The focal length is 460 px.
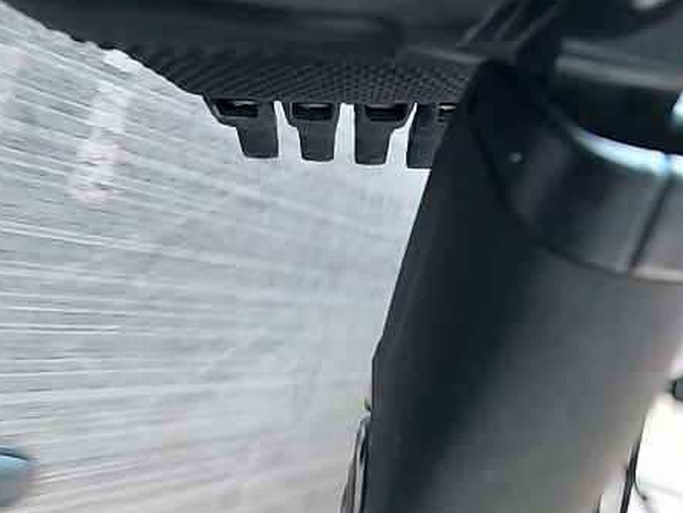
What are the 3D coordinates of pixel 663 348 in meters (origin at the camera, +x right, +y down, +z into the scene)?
(0.031, 0.009, 0.044)

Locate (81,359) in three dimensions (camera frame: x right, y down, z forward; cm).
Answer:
(-31.8, 12.6, 57.9)

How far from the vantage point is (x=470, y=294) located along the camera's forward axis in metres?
0.05

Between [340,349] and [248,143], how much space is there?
31.38 inches

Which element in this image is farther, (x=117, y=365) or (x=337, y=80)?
(x=117, y=365)

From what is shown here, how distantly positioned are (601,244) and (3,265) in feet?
2.00

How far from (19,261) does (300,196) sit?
1.314ft

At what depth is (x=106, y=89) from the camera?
1.782 ft

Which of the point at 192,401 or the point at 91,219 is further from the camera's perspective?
the point at 192,401

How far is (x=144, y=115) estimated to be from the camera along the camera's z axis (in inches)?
22.78

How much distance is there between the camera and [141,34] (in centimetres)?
5.0

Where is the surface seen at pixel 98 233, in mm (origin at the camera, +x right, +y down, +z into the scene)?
(-295, -28, 568)

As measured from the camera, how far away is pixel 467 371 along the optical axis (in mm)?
48

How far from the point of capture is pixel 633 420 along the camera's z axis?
0.157 ft

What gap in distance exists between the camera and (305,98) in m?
0.09

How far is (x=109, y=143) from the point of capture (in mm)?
558

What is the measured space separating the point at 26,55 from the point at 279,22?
580 mm

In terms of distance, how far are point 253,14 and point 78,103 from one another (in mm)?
584

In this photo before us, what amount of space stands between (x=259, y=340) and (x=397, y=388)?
73.2cm

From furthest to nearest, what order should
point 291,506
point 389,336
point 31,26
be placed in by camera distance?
point 291,506 → point 31,26 → point 389,336

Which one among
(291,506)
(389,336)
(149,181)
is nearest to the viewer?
(389,336)

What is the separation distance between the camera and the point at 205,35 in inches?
1.93

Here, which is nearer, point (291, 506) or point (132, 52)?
point (132, 52)
